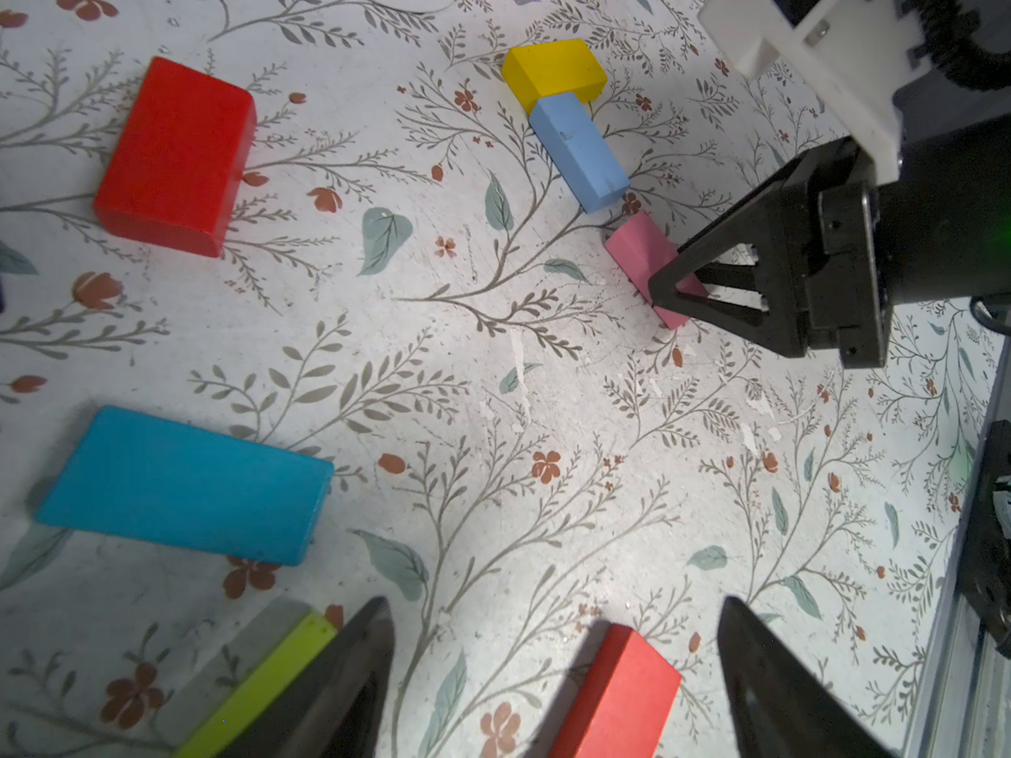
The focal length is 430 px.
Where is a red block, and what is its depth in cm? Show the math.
Pixel: (618, 696)
Endpoints: (580, 688), (664, 726)
Apparent size = sqrt((664 - 580)**2 + (726 - 688)**2) = 92 px
Physical size ~ 3.3 cm
Distance = focal length * physical size / apparent size = 430 * 3.3 / 92 = 15.4 cm
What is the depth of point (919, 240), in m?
0.15
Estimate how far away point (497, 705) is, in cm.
14.8
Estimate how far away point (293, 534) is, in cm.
12.4
